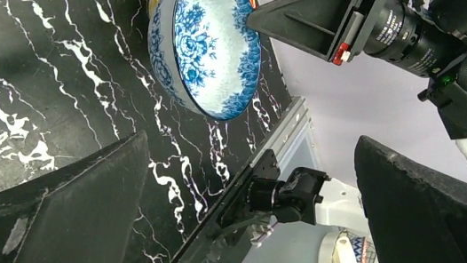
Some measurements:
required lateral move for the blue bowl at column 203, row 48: left
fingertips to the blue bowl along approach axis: 15 cm
